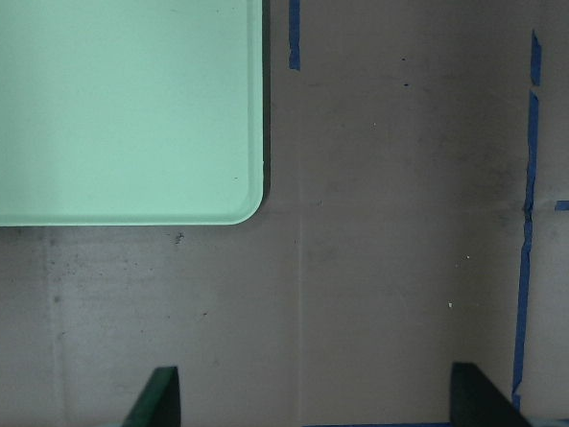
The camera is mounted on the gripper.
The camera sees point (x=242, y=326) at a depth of 452 mm.
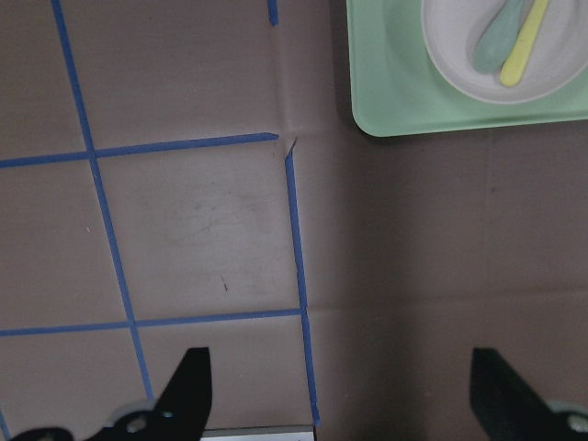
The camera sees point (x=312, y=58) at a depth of 508 mm.
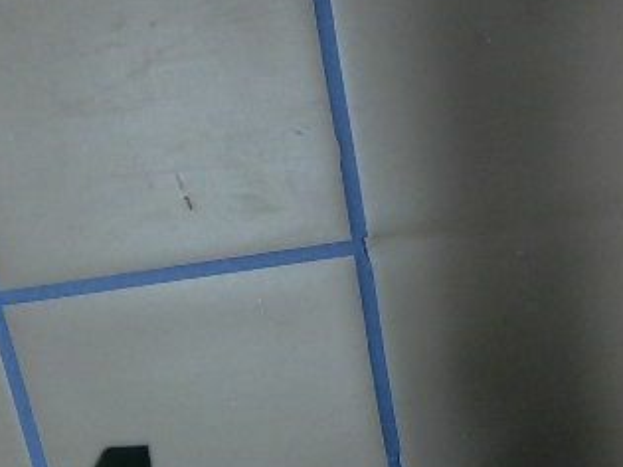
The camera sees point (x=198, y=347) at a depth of 608 mm.
